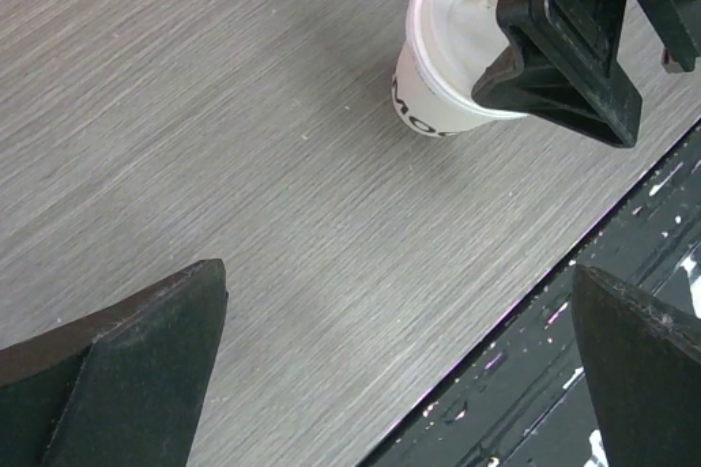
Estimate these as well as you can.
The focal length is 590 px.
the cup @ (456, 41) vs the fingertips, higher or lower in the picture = higher
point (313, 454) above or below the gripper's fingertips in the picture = below
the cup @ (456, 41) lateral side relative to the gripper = right
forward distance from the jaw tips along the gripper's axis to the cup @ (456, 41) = 0.158 meters
